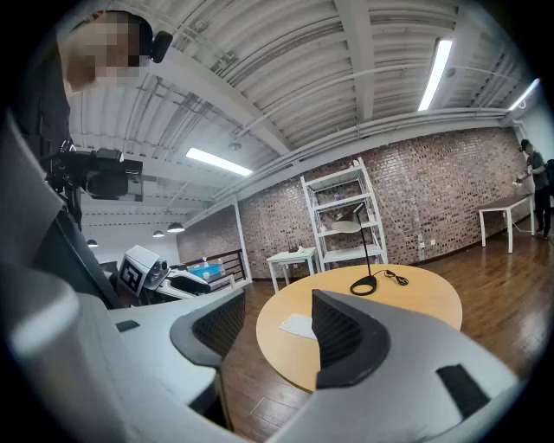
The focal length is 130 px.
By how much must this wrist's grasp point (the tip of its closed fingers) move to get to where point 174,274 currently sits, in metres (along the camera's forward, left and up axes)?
(0.148, 0.244, -0.073)

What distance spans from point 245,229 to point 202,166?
1933 millimetres

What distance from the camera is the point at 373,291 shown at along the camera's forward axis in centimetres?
53.6

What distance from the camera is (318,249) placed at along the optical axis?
1971 millimetres

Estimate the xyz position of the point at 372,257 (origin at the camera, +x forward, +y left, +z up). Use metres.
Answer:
(2.076, -1.745, -0.649)

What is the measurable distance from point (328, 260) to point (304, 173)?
190.5cm

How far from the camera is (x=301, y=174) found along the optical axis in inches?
111.33

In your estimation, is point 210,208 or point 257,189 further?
point 210,208

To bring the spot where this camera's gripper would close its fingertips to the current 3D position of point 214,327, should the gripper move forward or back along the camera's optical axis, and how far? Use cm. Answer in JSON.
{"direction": "back", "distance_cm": 4.2}

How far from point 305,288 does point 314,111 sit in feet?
8.533

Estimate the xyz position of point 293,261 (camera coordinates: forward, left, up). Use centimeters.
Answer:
(216.5, -24.7, -67.0)

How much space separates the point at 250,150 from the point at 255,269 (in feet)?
9.697

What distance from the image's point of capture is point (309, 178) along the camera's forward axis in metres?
2.742

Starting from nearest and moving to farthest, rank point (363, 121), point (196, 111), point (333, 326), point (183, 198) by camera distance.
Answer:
point (333, 326) < point (196, 111) < point (363, 121) < point (183, 198)

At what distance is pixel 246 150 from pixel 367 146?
249.8cm

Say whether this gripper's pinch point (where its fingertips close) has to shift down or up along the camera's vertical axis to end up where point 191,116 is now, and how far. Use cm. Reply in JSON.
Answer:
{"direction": "up", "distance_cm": 156.3}

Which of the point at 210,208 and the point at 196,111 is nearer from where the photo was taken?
the point at 196,111

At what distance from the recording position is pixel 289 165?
114.22 inches

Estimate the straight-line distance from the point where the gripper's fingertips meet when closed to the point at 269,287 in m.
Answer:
3.025

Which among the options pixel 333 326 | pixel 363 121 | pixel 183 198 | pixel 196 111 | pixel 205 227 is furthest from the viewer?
pixel 205 227

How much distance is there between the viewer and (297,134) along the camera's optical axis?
7.773ft

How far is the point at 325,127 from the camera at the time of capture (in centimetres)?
222.8

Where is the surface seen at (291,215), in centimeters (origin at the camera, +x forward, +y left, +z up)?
(293.9, -29.0, 14.9)

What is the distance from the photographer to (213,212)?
4189mm

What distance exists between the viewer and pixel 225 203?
152.99 inches

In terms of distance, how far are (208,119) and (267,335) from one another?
2.503 metres
